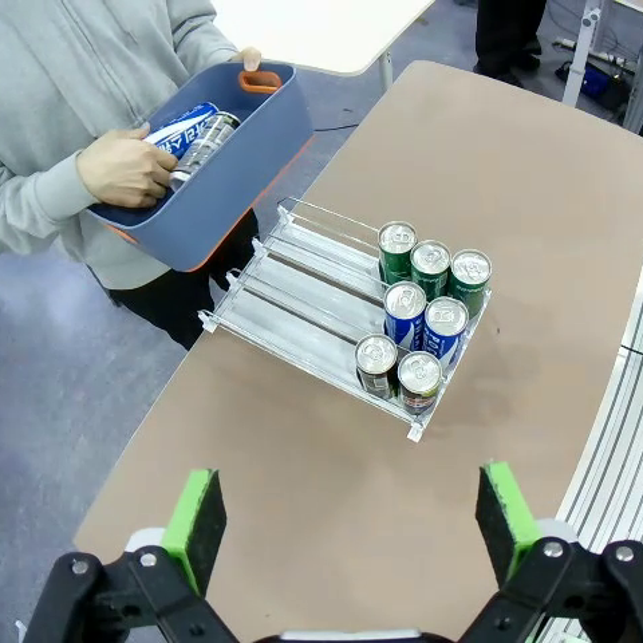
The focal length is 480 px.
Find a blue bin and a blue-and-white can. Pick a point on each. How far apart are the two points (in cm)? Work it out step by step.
Blue bin: at (181, 231), depth ~ 51.1 cm
Blue-and-white can: at (446, 318), depth ~ 56.1 cm
Difference in the image plane ~ 31.8 cm
Depth difference = 56.1 - 51.1 = 5.0 cm
Straight-line distance = sqrt(difference in the image plane**2 + depth difference**2) = sqrt(31.8**2 + 5.0**2) = 32.2 cm
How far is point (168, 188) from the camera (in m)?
0.560
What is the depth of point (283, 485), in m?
0.636
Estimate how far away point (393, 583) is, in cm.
56.7
